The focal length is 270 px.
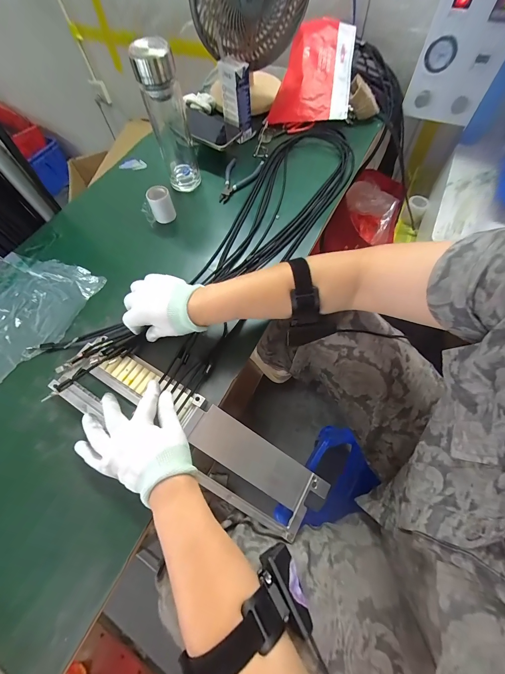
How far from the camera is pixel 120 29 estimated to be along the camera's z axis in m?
1.106

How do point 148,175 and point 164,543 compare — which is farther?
point 148,175

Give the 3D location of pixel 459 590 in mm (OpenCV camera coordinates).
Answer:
(148, 182, 194)

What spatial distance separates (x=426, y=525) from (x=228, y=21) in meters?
0.871

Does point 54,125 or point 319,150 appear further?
point 54,125

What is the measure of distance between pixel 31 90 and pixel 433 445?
2.324 metres

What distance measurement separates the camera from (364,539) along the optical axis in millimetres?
385

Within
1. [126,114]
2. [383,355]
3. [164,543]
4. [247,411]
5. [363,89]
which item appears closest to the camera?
[164,543]

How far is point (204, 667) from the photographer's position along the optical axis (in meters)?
0.214

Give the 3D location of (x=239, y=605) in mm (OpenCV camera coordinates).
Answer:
(-11, 230, 233)

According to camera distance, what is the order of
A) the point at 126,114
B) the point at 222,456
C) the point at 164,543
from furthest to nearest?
the point at 126,114 → the point at 222,456 → the point at 164,543

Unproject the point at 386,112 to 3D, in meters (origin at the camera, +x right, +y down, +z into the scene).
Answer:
(0.312, -0.523, 0.632)

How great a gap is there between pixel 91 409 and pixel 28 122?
7.584 feet

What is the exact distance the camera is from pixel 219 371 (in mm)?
390

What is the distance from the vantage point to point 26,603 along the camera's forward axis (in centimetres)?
28.6

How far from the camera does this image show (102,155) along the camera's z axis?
56.18 inches

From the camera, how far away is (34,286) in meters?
0.464

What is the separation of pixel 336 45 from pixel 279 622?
39.28 inches

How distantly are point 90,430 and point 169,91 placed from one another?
0.533m

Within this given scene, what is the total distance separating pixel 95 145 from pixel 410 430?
2.118 m

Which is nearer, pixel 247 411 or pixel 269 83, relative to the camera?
pixel 269 83

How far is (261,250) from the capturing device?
0.493 m

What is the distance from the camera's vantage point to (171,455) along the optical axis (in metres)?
0.294
